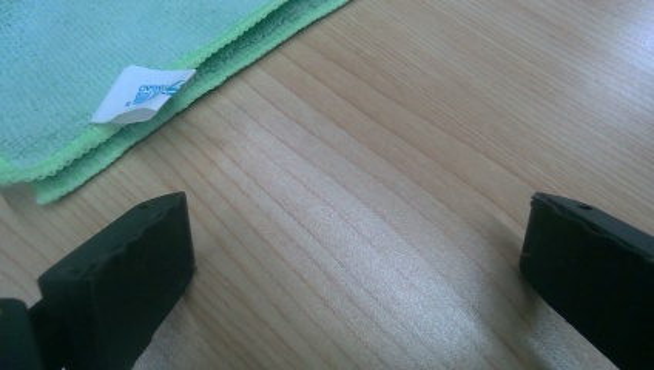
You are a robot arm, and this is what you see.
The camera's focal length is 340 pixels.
1. Checking: how far is point (300, 34) from my camera right now? Give it in millimeters.
138
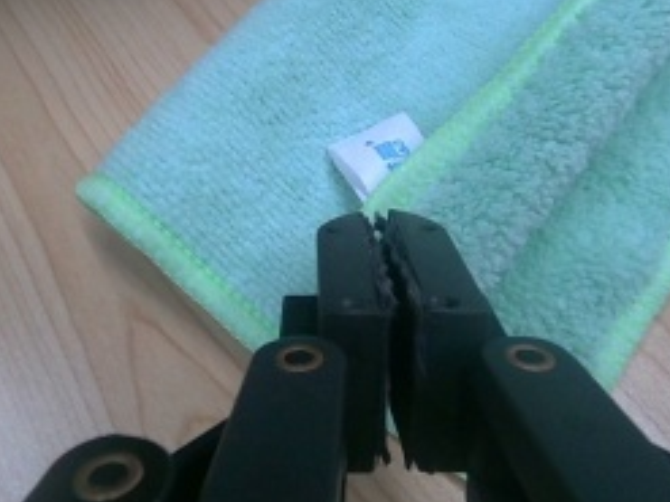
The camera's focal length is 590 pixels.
2. Checking: how far is the fluffy green cloth at (508, 77) from my camera right now? Give it in millimeters.
139
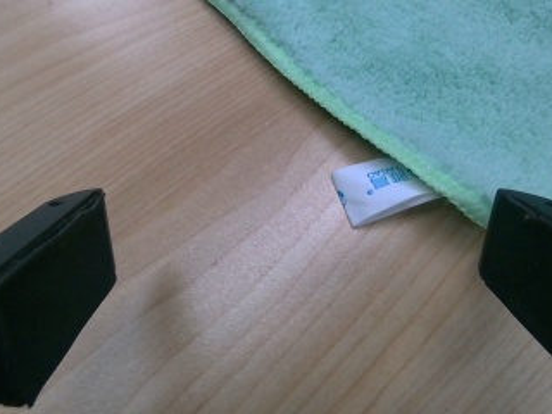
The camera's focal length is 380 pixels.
3. Checking: how far is the towel at (492, 78) from my camera right now? Give it in millimeters.
141
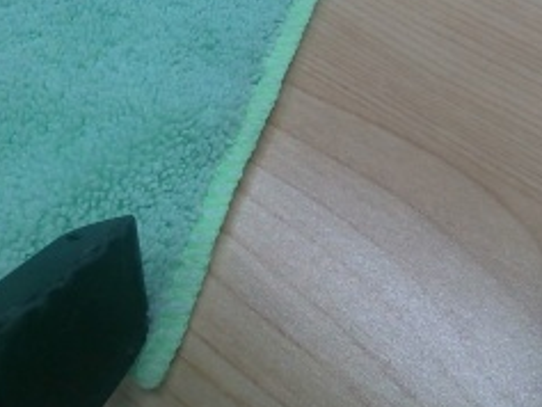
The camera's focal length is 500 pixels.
4. Checking: how far is the cloth at (56, 92) from my camera right now? Give it in millimeters.
131
